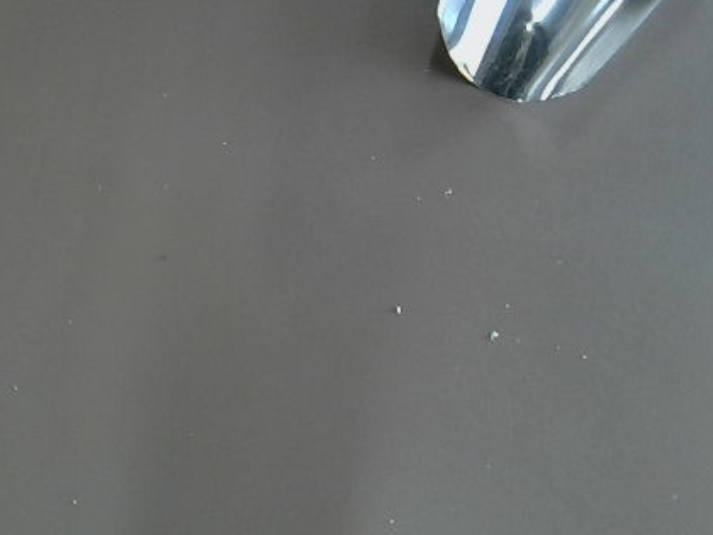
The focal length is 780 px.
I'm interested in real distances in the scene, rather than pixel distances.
[request] Please estimate how far the point at (432, 58) lies from the point at (501, 58). No need to be exact.
[reply] 31 mm
[request] Would you say the point at (433, 525) lies more than 260 mm from where the camera is? Write 1 for yes and 0 for no.
[reply] 1
[request] Work out how far the point at (433, 525) is from the point at (455, 252). No need to be exact.
[reply] 113 mm
[request] What distance is there between the point at (270, 462) and the point at (693, 449)? No need to be exact.
[reply] 170 mm
[request] Are the camera and the point at (693, 449) more than 200 mm apart? Write 1 for yes and 0 for no.
[reply] 1
[request] Give me the range from the camera to the point at (467, 338). No need to be exact.
[reply] 335 mm
[request] How far away from the viewer does the point at (501, 58) sit? No need to be exact.
[reply] 325 mm
